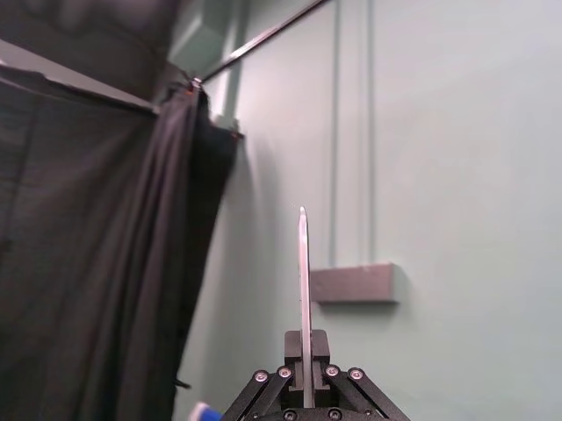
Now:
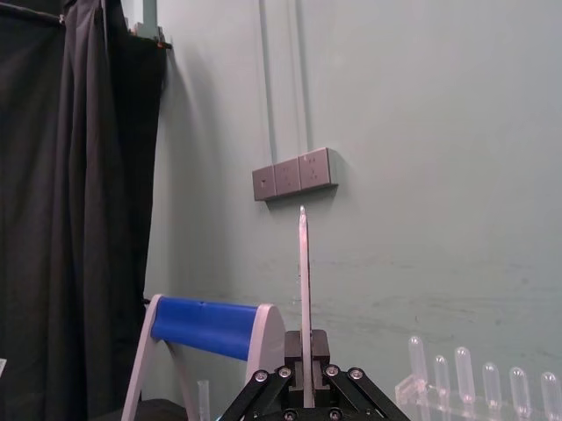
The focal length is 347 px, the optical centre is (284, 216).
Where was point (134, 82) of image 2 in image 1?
[206, 167]
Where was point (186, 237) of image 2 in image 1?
[230, 321]
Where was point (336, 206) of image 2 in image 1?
[395, 325]
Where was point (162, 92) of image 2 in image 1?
[229, 176]
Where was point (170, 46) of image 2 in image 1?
[243, 136]
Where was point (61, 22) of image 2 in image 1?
[155, 112]
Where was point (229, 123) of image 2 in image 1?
[290, 216]
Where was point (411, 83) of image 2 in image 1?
[486, 213]
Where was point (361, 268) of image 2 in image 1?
[419, 403]
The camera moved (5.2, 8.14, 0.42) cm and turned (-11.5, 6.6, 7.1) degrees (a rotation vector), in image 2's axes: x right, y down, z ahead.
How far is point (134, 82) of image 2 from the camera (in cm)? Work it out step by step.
Same point in image 1: (206, 167)
Lens distortion: small
Without the rotation = (206, 167) rotated by (11.5, -6.6, -7.1) degrees = (147, 104)
Disparity in y = 104 - 82 = 22 px
Pixels from centre = 104 - 216 = -112 px
Depth = (focal length × move down - pixels from centre × move ahead) / disparity = (347 × 8.14 - (-112) × 0.42) / 22 = (2824.58 - (-47.04)) / 22 = 2871.62 / 22 = 130.5 cm
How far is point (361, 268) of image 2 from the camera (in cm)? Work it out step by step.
Same point in image 1: (419, 403)
Lens distortion: small
Without the rotation = (419, 403) rotated by (11.5, -6.6, -7.1) degrees = (382, 303)
Disparity in y = 303 - 268 = 35 px
Pixels from centre = 303 - 216 = 87 px
Depth = (focal length × move down - pixels from centre × move ahead) / disparity = (347 × 8.14 - 87 × 0.42) / 35 = (2824.58 - 36.54) / 35 = 2788.04 / 35 = 79.7 cm
